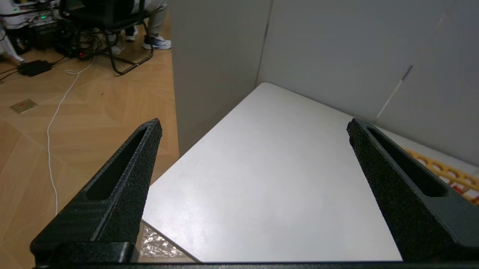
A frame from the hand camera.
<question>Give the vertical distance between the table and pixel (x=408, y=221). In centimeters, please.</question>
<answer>roughly 36.7 cm</answer>
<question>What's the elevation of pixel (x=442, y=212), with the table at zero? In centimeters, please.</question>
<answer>roughly 37.8 cm</answer>
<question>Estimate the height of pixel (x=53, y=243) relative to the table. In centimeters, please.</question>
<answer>roughly 37.0 cm</answer>
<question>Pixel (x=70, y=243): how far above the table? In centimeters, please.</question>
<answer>roughly 37.1 cm</answer>
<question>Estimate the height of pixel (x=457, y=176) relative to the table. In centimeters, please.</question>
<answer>roughly 8.4 cm</answer>
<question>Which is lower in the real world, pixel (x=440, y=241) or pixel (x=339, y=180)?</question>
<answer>pixel (x=339, y=180)</answer>
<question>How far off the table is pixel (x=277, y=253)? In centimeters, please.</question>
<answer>roughly 0.0 cm</answer>
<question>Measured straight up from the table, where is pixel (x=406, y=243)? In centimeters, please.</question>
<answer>roughly 36.1 cm</answer>
